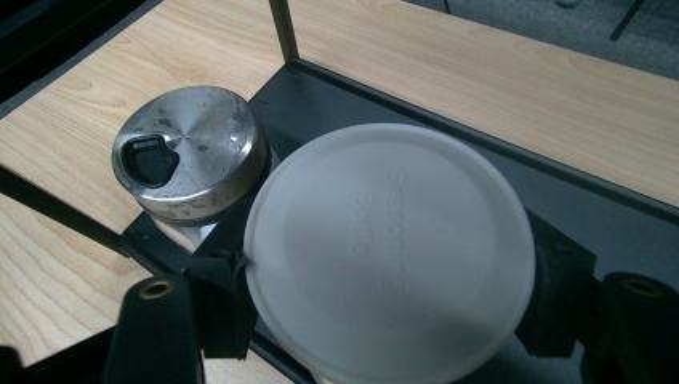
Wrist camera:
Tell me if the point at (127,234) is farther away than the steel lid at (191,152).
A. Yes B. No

A.

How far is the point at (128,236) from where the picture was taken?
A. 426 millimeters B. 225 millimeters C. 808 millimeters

B.

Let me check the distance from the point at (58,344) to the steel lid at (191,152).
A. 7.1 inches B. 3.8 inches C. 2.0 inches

A.

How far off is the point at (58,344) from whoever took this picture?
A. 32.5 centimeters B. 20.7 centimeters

B.

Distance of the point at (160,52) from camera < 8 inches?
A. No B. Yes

A.

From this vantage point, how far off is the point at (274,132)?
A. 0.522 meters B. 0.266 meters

B.

